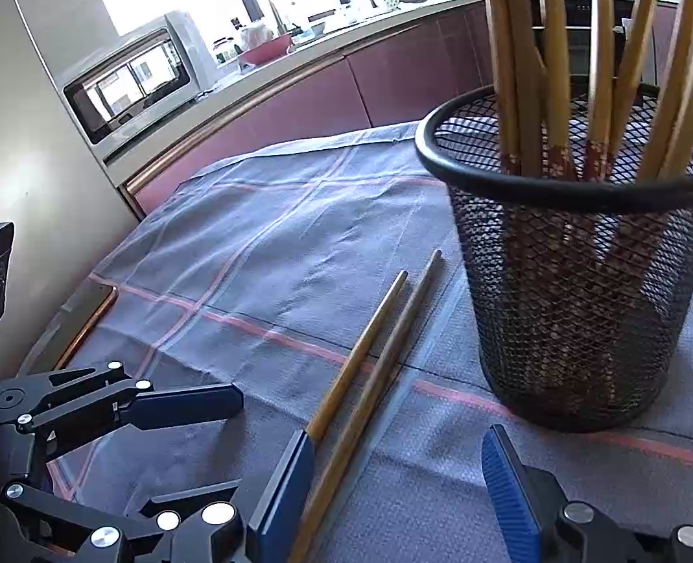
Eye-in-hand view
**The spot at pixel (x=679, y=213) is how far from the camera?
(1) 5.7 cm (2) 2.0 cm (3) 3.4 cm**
1

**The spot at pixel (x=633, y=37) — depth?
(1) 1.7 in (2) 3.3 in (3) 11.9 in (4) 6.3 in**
2

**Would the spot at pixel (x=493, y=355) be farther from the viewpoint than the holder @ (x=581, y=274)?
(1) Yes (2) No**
1

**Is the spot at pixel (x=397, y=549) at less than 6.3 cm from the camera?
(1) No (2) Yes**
1

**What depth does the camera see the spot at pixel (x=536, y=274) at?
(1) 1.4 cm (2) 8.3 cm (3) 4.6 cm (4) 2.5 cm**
2

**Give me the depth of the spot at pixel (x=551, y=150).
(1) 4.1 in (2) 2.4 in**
1

